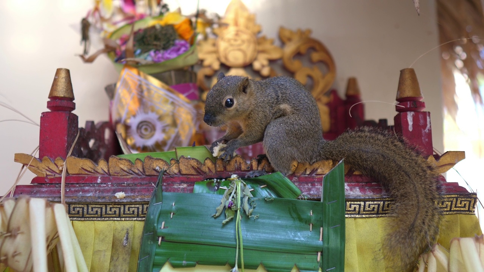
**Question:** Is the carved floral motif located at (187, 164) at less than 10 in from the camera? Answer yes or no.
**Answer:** no

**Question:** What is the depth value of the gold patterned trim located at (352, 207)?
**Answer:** 20.5 in

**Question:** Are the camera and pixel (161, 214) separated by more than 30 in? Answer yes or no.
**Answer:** no

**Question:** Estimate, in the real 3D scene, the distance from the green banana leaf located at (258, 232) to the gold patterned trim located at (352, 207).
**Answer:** 4.3 in

